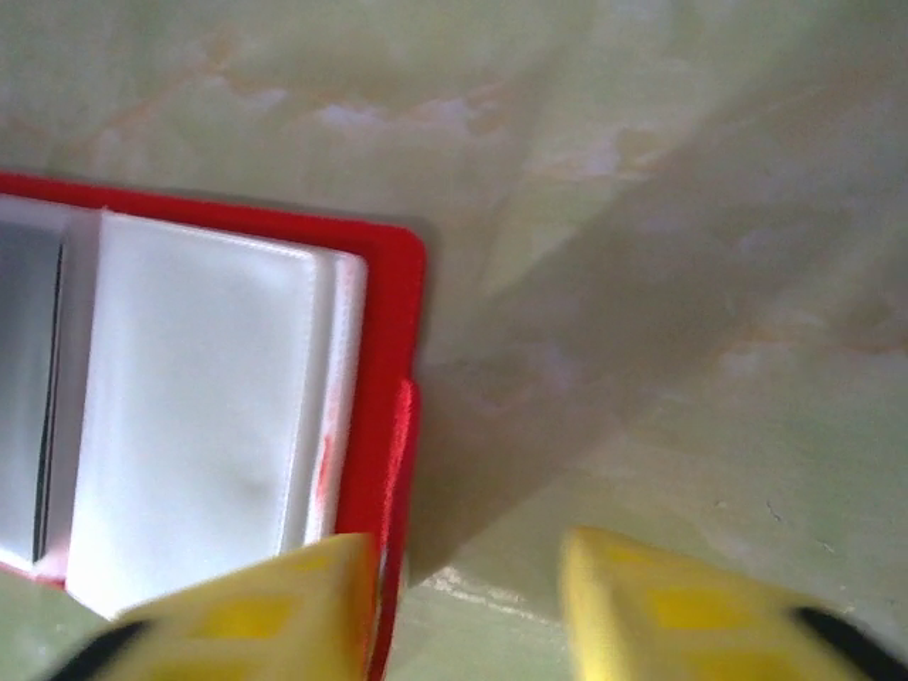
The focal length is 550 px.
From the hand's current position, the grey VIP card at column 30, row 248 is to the left.
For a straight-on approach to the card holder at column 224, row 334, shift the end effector 5.4 centimetres to the left and 2.2 centimetres up.
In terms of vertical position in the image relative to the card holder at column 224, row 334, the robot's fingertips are further down.
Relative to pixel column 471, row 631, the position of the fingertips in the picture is higher.
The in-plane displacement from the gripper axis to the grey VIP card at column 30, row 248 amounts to 10.8 centimetres to the left and 3.6 centimetres up.
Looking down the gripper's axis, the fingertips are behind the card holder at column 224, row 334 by 4.3 centimetres.
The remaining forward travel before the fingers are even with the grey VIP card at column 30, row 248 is 6.4 centimetres.
